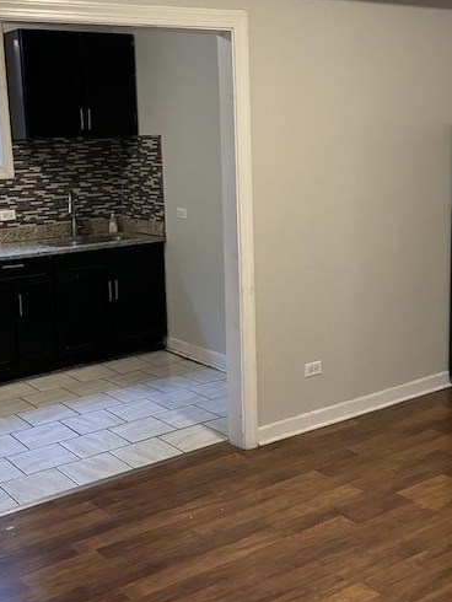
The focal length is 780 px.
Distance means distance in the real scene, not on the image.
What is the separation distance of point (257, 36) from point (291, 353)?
1639 millimetres

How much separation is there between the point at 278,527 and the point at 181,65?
3.31 m

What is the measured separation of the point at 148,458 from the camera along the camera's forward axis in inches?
156

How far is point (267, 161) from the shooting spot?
12.8 ft

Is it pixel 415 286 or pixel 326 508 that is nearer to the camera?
pixel 326 508

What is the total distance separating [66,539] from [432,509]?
155 cm

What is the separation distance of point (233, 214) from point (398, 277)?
124cm

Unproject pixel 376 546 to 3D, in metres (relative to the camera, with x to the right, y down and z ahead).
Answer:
(0.59, 0.96, 3.11)

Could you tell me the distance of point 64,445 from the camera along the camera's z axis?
13.6 ft

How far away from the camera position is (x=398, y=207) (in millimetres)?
4494

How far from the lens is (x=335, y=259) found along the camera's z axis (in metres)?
4.26

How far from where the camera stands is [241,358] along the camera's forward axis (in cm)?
397

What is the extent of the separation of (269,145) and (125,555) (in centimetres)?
205

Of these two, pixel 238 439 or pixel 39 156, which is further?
pixel 39 156

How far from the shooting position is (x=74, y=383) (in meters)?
5.22

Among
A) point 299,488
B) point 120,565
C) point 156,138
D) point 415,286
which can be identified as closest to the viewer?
point 120,565

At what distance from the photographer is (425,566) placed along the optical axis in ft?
9.71

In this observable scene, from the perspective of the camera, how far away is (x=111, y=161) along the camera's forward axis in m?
6.13

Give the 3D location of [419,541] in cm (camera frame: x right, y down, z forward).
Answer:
(76, 94, 314)

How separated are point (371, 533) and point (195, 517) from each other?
28.9 inches

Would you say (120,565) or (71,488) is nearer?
(120,565)

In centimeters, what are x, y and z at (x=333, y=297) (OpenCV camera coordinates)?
(59, -2, 429)

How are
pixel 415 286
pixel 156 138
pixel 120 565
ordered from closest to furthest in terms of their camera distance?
pixel 120 565 < pixel 415 286 < pixel 156 138
